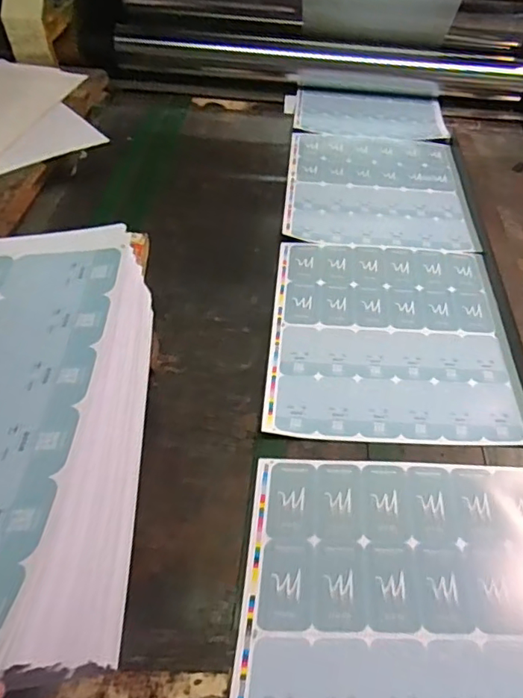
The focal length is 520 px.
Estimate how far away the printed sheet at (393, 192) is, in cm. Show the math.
Edge pixels: (285, 192), (467, 206)
Actual size ≈ 37.1 cm
Size in pixels = sqrt((467 - 285)^2 + (206 - 192)^2) = 183 px
Distance from the camera = focal length * actual size / size in pixels = 520 * 37.1 / 183 = 105.4 cm
